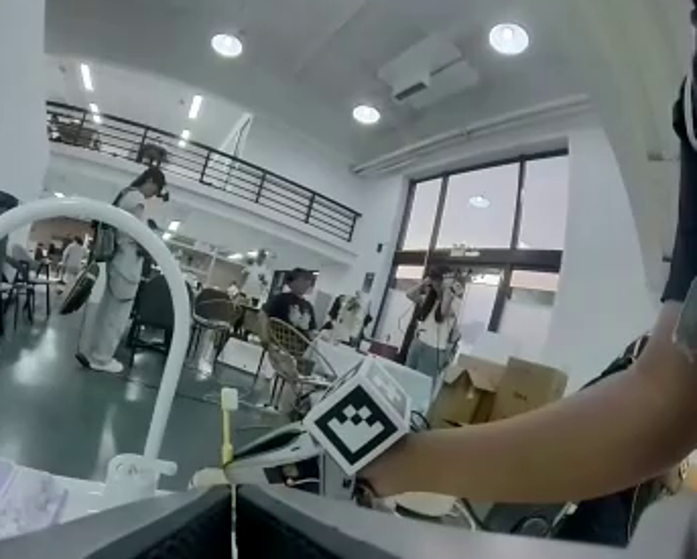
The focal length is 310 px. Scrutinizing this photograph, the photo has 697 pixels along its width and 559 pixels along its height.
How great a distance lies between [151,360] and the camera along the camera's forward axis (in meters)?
2.342

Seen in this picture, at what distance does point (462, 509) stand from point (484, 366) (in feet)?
7.327

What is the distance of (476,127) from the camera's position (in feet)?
17.803

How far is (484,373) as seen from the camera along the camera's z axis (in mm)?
3525

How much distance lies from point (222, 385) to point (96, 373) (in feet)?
3.705

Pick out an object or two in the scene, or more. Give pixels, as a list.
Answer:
- toothbrush [226,429]

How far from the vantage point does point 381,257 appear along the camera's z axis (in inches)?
272.03

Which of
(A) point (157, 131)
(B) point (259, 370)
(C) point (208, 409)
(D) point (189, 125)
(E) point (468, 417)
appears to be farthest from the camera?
(D) point (189, 125)

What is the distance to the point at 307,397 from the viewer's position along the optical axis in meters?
2.188

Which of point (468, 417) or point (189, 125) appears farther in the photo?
point (189, 125)

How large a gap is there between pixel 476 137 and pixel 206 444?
6350 mm

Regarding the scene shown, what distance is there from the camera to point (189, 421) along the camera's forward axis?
1.526m

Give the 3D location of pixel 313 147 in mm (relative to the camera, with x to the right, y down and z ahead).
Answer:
(-658, -3026, 7029)

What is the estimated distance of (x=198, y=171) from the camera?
561.9cm

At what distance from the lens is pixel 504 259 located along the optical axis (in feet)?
17.281

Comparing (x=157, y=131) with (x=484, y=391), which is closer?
(x=484, y=391)

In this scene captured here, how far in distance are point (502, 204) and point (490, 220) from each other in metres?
0.353

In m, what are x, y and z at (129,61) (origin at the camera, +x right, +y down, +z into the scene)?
(-3.756, -4.551, 4.515)
